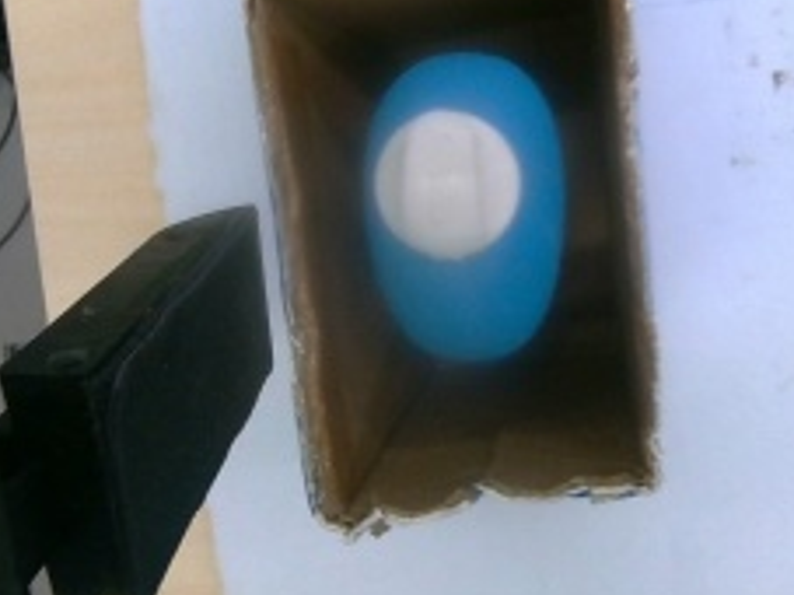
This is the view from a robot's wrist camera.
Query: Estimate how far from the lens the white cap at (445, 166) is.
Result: About 6.7 in.
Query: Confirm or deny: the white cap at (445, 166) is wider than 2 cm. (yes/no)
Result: Yes
